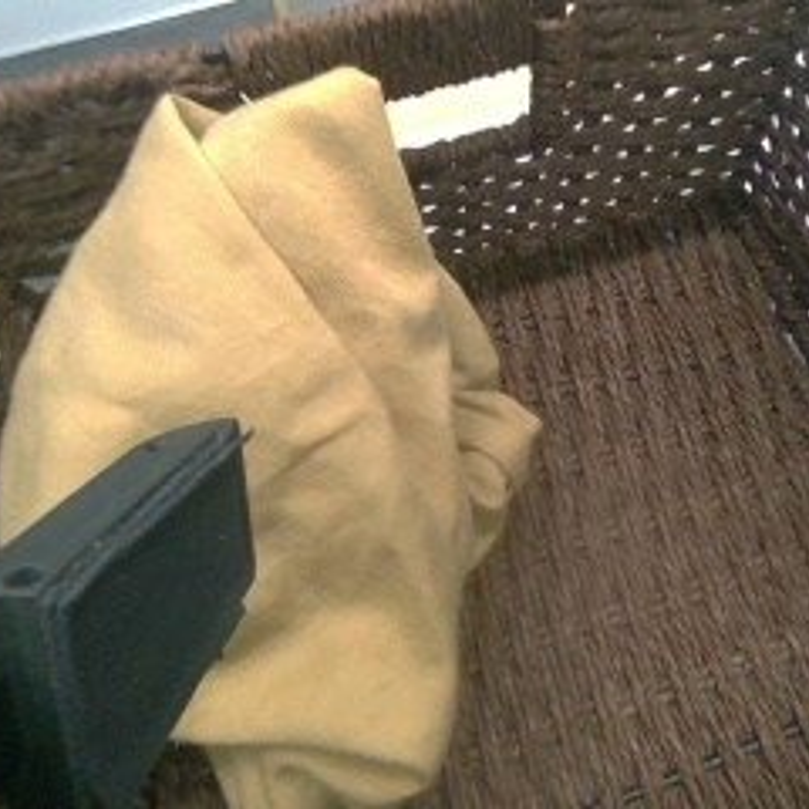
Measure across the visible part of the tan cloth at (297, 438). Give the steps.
Actual span: about 11.7 cm
Opposite edges: (25, 359), (507, 500)
Span in the image = sqrt((507 - 25)^2 + (500 - 359)^2) = 502 px
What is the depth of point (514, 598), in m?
0.228
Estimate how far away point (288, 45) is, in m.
0.178
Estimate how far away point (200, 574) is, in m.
0.080
